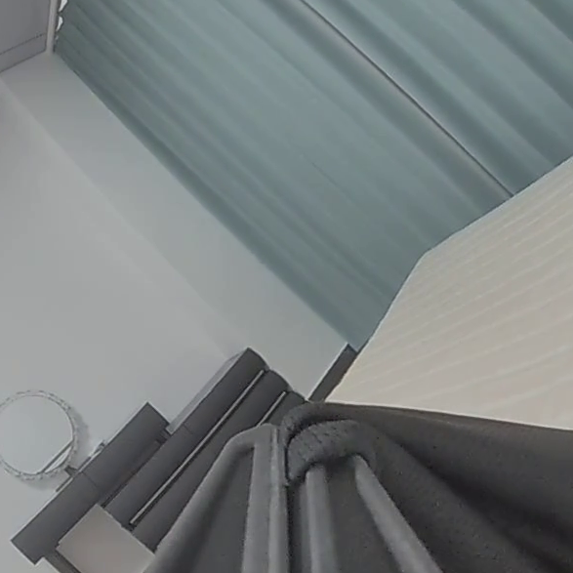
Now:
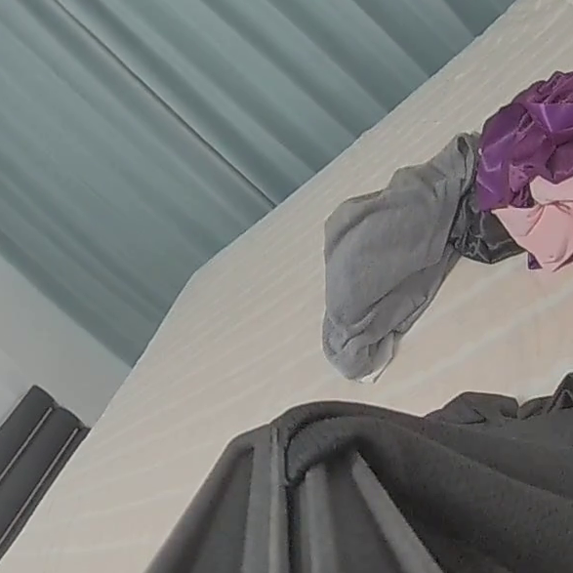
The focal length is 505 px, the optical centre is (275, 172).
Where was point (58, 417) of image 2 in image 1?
[268, 379]
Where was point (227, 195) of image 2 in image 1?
[460, 181]
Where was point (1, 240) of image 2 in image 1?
[222, 211]
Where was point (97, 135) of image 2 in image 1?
[324, 115]
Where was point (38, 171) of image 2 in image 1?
[263, 148]
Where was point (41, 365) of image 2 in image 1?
[257, 330]
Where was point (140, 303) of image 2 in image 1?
[359, 279]
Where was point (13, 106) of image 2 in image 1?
[239, 87]
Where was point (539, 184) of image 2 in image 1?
out of view
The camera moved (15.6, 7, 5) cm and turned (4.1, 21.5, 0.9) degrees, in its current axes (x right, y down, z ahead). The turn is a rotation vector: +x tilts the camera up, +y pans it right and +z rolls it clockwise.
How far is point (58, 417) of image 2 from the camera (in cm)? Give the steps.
Same point in image 1: (268, 379)
Lens distortion: too large to triangulate
Depth by eye ~ 248.0 cm
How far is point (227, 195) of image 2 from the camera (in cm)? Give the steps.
Same point in image 1: (460, 181)
Lens distortion: too large to triangulate
Depth by eye ~ 207.7 cm
